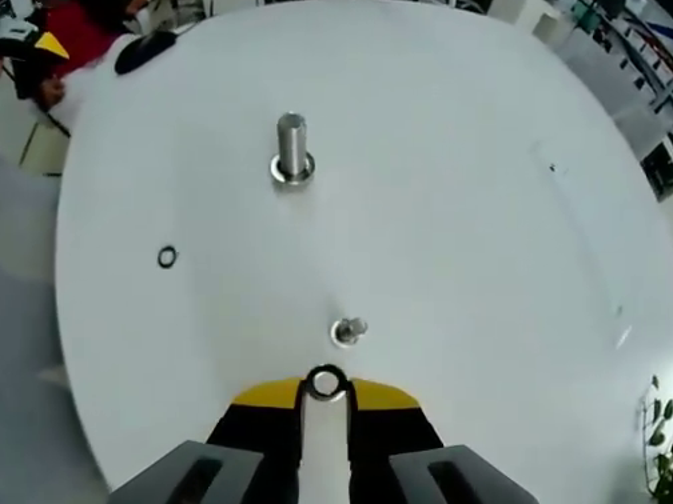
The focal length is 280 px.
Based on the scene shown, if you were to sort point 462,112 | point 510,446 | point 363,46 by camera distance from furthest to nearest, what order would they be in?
point 363,46 → point 462,112 → point 510,446

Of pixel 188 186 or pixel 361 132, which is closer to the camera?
pixel 188 186

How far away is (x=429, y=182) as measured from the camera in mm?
245

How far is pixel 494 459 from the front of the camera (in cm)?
16.6

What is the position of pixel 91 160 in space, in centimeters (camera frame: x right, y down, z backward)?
(-27.3, -10.7, -21.8)

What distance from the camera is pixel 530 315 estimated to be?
0.702 ft

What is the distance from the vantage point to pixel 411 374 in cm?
18.7

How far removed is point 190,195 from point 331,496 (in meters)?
0.267

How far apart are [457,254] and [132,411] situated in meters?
0.293

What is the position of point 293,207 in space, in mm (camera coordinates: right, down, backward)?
(-34, -36, -221)

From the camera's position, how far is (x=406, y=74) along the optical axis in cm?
30.5

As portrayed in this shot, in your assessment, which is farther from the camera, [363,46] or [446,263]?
[363,46]

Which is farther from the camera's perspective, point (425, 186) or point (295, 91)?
point (295, 91)

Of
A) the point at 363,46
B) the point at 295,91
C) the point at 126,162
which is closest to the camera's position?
the point at 126,162

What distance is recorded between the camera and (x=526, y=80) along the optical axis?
1.225 feet

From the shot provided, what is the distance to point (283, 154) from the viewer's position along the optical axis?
7.57 inches

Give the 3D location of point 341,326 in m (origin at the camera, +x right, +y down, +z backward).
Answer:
(0.004, 0.052, -0.194)

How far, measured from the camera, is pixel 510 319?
8.28 inches

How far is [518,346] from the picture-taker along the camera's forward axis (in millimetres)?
203

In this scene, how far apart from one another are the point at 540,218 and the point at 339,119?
9.46 inches

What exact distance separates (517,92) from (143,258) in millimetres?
555

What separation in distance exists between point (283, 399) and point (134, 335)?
0.543ft

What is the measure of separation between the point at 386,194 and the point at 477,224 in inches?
3.54
